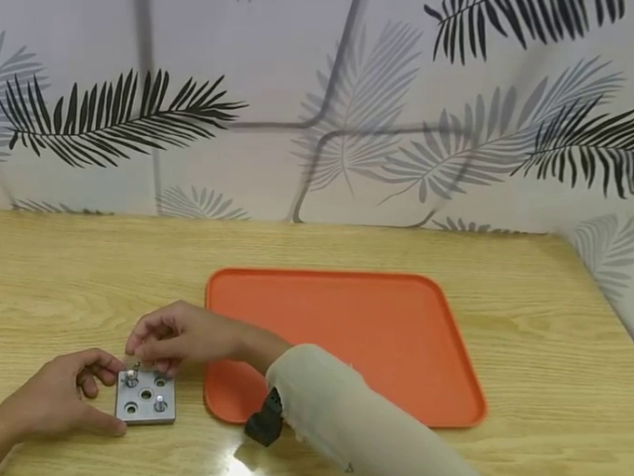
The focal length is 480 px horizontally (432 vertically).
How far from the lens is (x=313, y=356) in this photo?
16.58 inches

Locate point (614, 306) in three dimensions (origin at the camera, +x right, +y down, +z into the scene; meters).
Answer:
(0.382, 0.102, 0.725)

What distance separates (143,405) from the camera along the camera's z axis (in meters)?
0.458

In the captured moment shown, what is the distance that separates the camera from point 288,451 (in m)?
0.476

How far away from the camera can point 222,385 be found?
1.654 feet

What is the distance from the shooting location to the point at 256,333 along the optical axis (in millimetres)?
447

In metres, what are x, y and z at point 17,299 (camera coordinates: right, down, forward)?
(-0.364, 0.082, 0.528)

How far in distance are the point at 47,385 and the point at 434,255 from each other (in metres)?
0.537

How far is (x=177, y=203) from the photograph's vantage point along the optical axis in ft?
2.121

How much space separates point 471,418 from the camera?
0.551 meters

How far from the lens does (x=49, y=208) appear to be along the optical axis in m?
0.622

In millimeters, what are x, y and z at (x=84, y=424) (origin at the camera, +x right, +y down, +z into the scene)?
(-214, 193, 407)

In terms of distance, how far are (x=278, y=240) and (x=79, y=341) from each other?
0.311 meters

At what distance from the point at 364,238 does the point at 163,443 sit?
1.346 ft

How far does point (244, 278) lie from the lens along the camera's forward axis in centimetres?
60.2

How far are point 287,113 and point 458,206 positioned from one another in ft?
0.984
